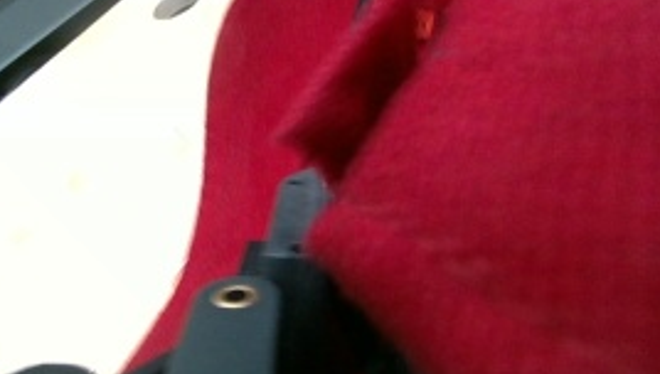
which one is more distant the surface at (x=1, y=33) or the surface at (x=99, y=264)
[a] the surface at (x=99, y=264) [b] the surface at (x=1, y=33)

b

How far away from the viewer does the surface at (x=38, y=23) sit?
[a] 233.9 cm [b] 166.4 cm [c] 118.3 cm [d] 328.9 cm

b

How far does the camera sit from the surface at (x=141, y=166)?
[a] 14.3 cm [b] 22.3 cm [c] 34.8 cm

c

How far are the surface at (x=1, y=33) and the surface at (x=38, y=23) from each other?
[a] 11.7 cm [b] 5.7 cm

a

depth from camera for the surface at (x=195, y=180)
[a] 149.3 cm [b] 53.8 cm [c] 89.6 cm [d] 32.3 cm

d

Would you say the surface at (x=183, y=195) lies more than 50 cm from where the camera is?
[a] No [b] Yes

a

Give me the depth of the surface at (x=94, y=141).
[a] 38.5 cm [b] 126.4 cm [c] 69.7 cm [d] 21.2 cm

a

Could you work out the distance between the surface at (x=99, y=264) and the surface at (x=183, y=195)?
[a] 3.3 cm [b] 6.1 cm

b

